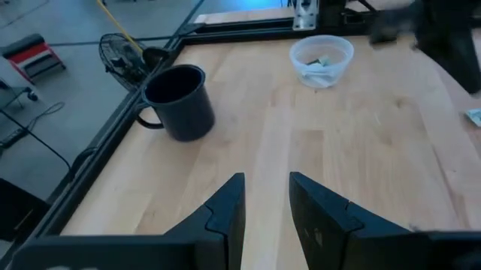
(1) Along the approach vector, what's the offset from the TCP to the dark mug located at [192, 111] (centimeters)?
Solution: 26.3 centimeters more.
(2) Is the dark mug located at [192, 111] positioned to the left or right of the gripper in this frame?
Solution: Left!
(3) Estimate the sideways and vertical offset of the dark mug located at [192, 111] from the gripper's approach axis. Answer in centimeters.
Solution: The gripper should go 8.7 centimeters to the left and 3.3 centimeters down.
